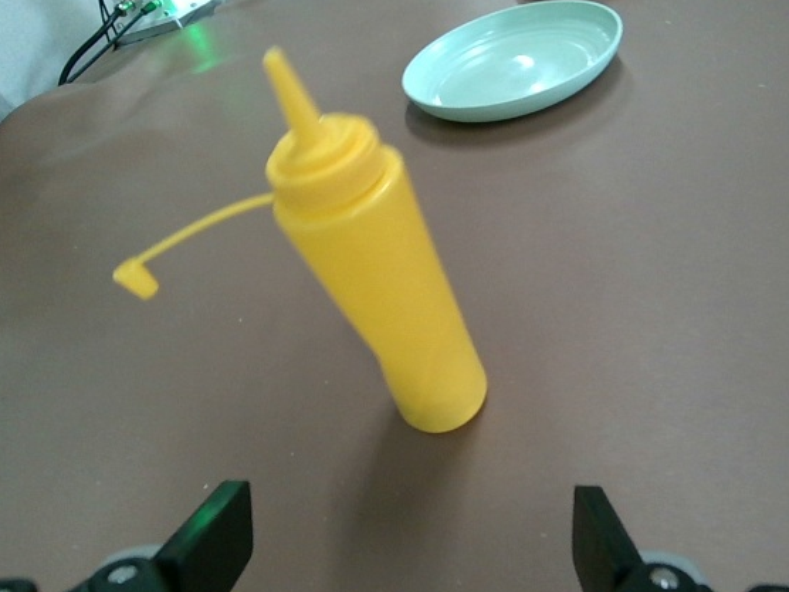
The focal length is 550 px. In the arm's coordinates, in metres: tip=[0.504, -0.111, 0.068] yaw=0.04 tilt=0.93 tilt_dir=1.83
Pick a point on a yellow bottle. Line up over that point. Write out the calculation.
Yellow bottle: at (376, 278)
Where the gripper would land: (479, 578)
Offset right in the picture ≈ -0.006 m
Offset up in the picture ≈ 0.061 m
Picture right, in the arm's axes = (cos(yaw), sin(yaw)) = (cos(0.04), sin(0.04)) = (0.999, 0.040)
Picture up, in the arm's axes = (-sin(yaw), cos(yaw)) = (-0.040, 0.999)
Move = offset right · picture right + offset up · picture up = -0.006 · (0.999, 0.040) + 0.061 · (-0.040, 0.999) = (-0.008, 0.061) m
New position = tip + move = (0.504, -0.111) + (-0.008, 0.061) = (0.496, -0.050) m
Distance to move = √((-0.008)² + 0.061²) = 0.062 m
Lined up before the move (within 0.02 m)? 0.062 ≥ 0.02, so no
